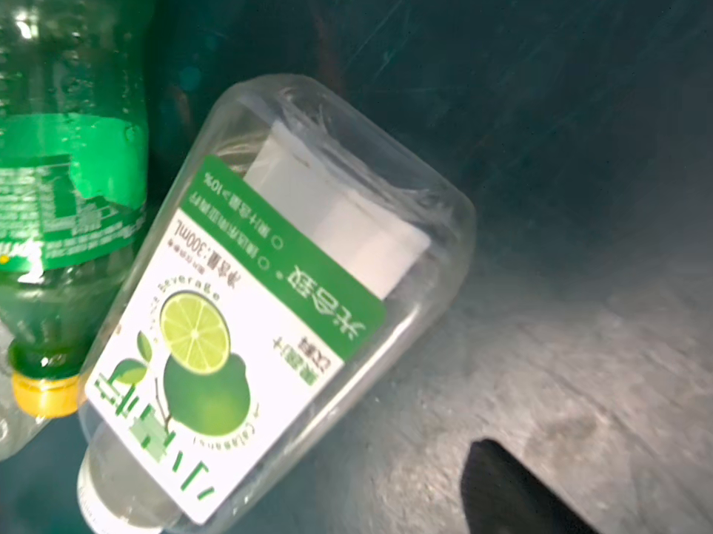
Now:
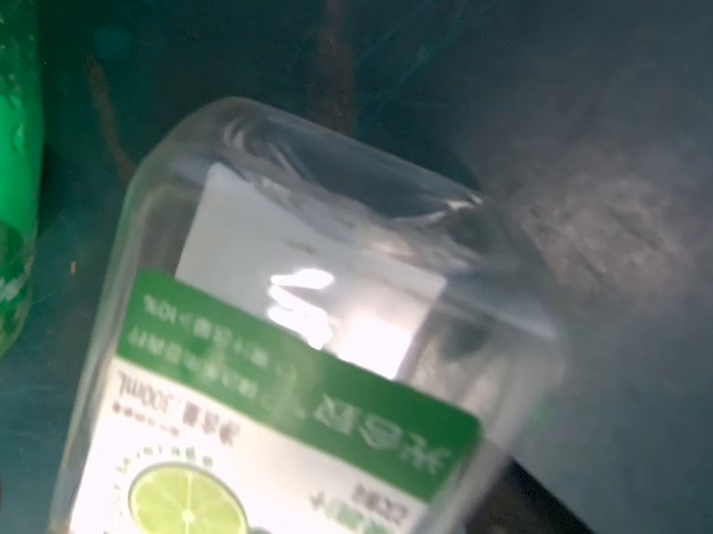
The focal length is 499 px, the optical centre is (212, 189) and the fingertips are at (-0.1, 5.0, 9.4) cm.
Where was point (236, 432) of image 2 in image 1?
[237, 279]
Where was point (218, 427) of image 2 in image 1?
[228, 273]
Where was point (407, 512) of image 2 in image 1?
[330, 364]
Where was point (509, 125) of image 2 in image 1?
[451, 102]
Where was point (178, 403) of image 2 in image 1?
[207, 250]
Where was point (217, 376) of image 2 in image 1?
[235, 237]
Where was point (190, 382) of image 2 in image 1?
[218, 237]
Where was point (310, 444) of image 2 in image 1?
[280, 299]
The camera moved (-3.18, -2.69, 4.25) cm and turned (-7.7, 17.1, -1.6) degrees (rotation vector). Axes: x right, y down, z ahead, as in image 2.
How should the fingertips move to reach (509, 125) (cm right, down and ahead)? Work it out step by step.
In image 1: (451, 102)
Lens distortion: small
Without the rotation = (451, 102) rotated by (7.7, -17.1, 1.6) degrees = (294, 46)
Disparity in x = 294 - 509 = -215 px
Pixels from centre = 294 - 212 = 82 px
Depth = (focal length · move right - pixels from centre · move ahead) / disparity = (499 · (-3.18) - 82 · 4.25) / (-215) = (-1586.82 - 348.5) / (-215) = -1935.32 / (-215) = 9.0 cm
Right of the camera = (x - centre x) · depth / focal length = (509 - 212) · 9.0 / 499 = 5.4 cm
Down from the camera = (y - centre y) · depth / focal length = (125 - 189) · 9.0 / 499 = -1.2 cm
From the fingertips = (right, down, depth) - fingertips = (5.4, -1.2, 9.0) - (-0.1, 5.0, 9.4) = (5.5, -6.2, -0.4) cm
Would the fingertips close on that exact spot? no
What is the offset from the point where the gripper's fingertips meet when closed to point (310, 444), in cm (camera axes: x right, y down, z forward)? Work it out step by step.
In image 1: (280, 299)
Lens distortion: small
Without the rotation = (280, 299) rotated by (7.7, -17.1, 1.6) degrees = (128, 230)
Disparity in y = 230 - 444 = -214 px
Pixels from centre = 230 - 189 = 41 px
Depth = (focal length · move down - pixels from centre · move ahead) / disparity = (499 · (-2.69) - 41 · 4.25) / (-214) = (-1342.31 - 174.25) / (-214) = -1516.56 / (-214) = 7.1 cm
Right of the camera ≈ 1.4 cm
Down from the camera ≈ 3.4 cm
From the fingertips = (right, down, depth) - fingertips = (1.4, 3.4, 7.1) - (-0.1, 5.0, 9.4) = (1.5, -1.6, -2.3) cm
Would the fingertips close on that exact spot? no
